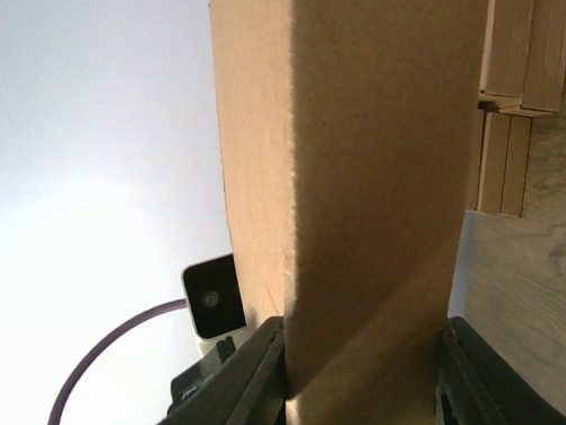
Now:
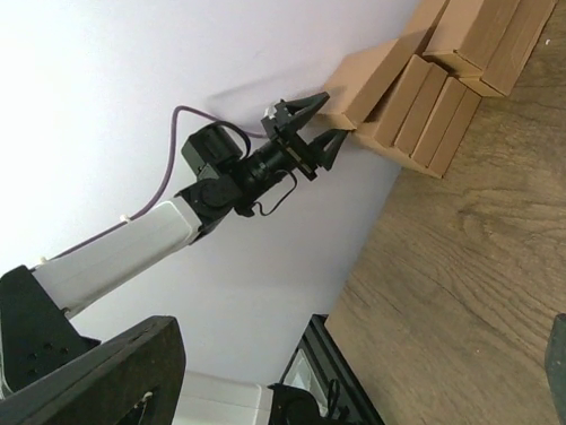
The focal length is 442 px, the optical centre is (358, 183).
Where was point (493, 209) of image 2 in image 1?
out of view
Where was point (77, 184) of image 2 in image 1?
[182, 335]
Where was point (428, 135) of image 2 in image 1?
[488, 180]
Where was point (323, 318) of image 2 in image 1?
hidden
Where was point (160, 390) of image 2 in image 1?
on the gripper
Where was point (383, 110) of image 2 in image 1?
hidden
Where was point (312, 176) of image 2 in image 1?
hidden
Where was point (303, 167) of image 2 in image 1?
hidden
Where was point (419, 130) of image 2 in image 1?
[476, 179]
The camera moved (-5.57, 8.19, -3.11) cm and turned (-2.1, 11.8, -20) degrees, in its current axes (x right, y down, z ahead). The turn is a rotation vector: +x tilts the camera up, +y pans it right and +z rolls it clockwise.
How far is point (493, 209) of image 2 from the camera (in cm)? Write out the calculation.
In image 1: out of view, so can't triangulate
Depth ≈ 54.4 cm
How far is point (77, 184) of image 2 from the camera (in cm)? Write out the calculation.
In image 1: (182, 335)
Lens distortion: small
With the camera's turn undone = (182, 335) rotated by (2.1, -11.8, 20) degrees = (24, 241)
Parallax in y = 241 − 184 = 57 px
Pixels from centre = 241 − 183 = 58 px
Depth = (focal length × move down − pixels from centre × move ahead) / parallax = (442 × 8.19 − 58 × (-3.11)) / 57 = (3619.98 − (-180.38)) / 57 = 3800.36 / 57 = 66.7 cm
